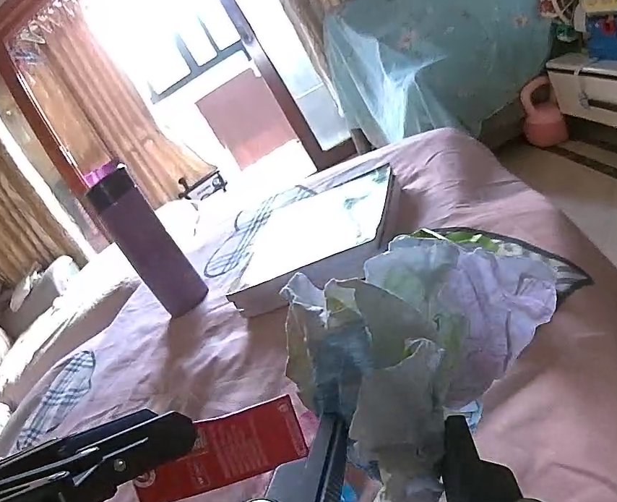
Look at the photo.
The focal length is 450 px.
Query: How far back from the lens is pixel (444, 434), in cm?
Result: around 9.5 cm
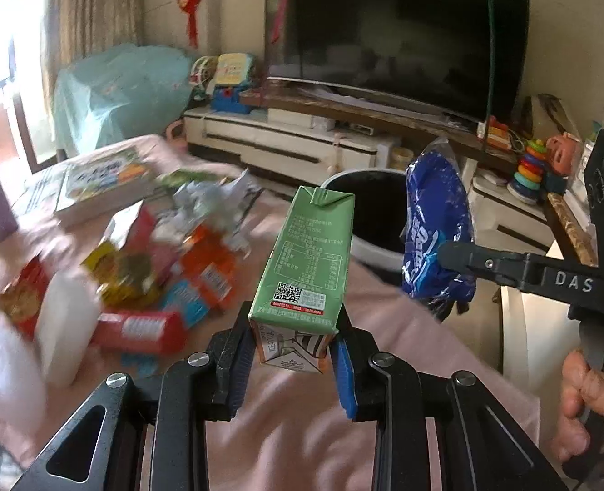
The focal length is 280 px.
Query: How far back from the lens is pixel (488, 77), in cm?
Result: around 78.2 cm
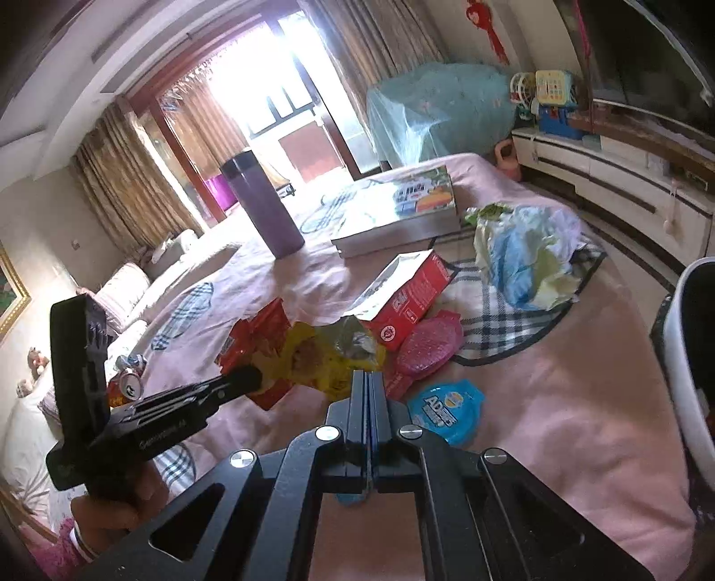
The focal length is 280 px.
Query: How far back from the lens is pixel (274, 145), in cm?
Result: around 305.9 cm
